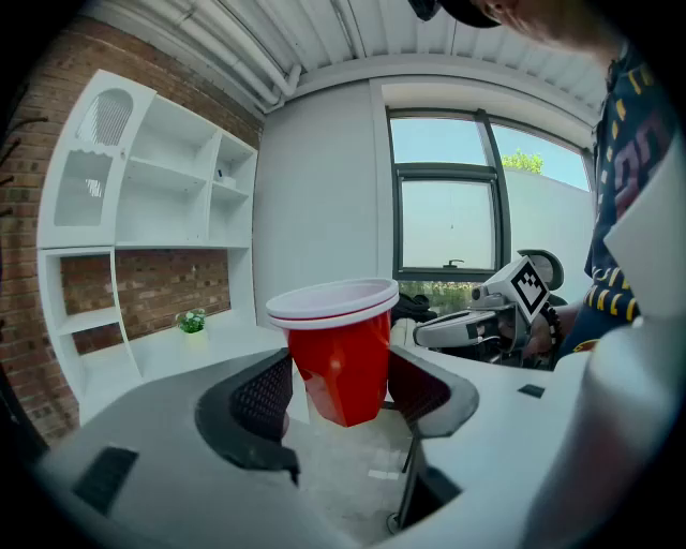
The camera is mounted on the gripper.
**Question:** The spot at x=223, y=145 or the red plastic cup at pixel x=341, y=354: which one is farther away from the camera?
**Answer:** The spot at x=223, y=145 is deeper.

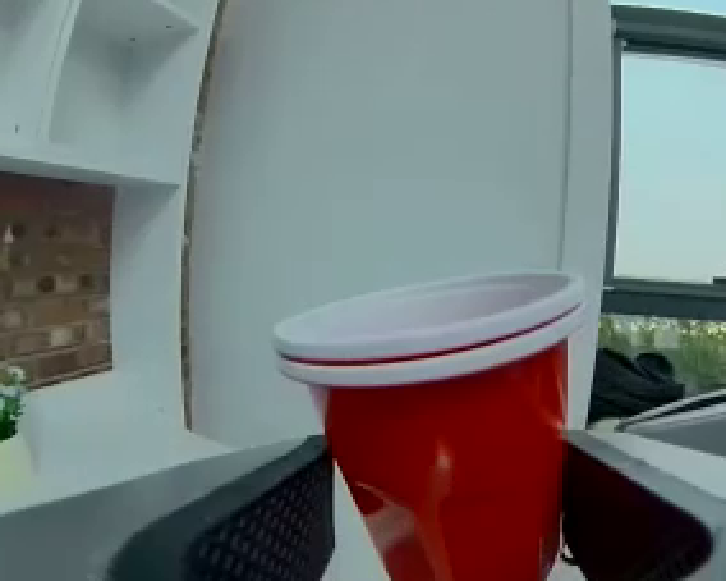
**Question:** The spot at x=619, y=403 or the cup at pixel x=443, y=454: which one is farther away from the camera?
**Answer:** The spot at x=619, y=403 is deeper.

